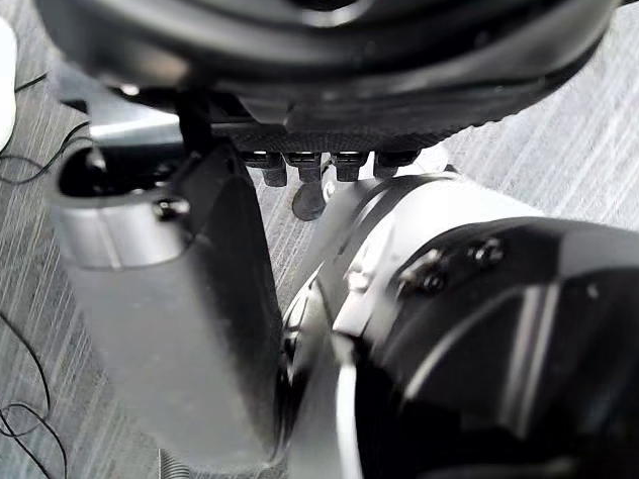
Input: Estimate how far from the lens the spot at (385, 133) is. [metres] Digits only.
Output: 0.077
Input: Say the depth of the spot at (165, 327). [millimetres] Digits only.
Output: 52
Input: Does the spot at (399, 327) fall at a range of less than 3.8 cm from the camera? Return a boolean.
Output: false
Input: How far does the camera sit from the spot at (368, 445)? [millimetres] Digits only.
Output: 68
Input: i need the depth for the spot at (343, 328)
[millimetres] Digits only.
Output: 94
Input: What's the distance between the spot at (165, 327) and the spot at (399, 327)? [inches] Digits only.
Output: 2.2
